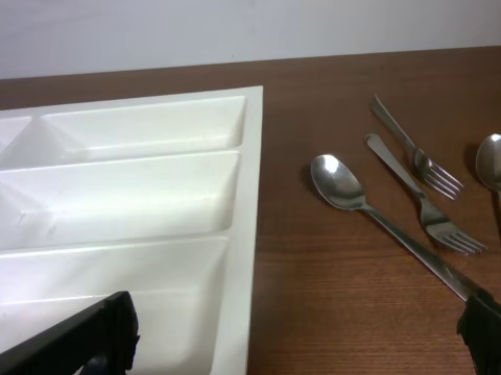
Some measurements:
Is the metal utensil at pixel (428, 171) at a distance of less than 10 cm from the tips of the gripper fingers? Yes or no?
Answer: no
How far left/right must the TCP travel to sit in line with the spoon at pixel (497, 159)? No need to be exact.
Answer: 19 cm to the right
If the hand keeps moving straight where it points, how far until the fingertips are level with the spoon at pixel (497, 159)? No need to be exact.
Answer: 24 cm
